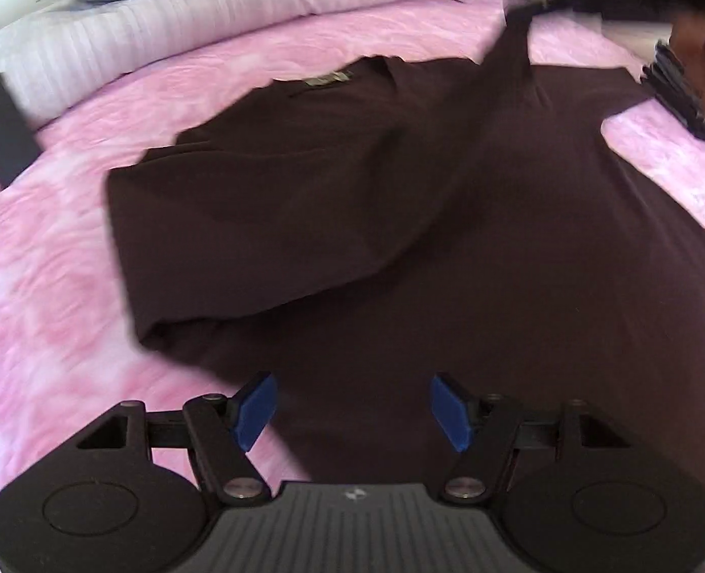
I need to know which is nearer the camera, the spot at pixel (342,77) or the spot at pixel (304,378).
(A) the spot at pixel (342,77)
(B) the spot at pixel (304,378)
B
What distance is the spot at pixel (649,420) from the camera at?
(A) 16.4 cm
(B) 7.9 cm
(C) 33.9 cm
A
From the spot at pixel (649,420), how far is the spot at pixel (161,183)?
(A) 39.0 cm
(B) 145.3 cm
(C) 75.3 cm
A
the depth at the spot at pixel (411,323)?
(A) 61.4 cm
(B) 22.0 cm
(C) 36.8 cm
B
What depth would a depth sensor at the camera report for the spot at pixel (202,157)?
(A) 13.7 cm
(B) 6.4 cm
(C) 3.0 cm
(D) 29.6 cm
D
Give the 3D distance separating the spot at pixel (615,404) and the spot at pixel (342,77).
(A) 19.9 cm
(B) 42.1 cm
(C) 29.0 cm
B
